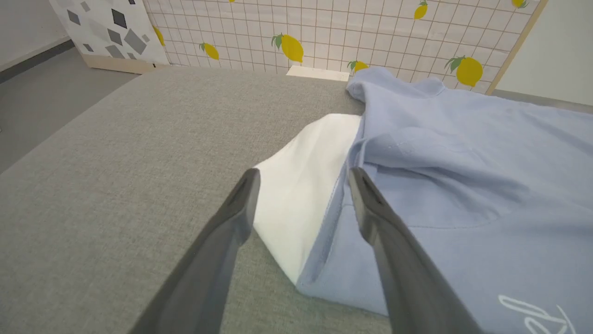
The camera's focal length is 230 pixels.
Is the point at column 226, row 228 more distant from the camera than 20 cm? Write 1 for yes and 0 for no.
0
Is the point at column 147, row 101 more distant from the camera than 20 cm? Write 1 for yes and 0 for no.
1
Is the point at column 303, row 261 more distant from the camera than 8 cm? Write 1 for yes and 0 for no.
1
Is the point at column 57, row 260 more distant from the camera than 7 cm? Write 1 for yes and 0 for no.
1
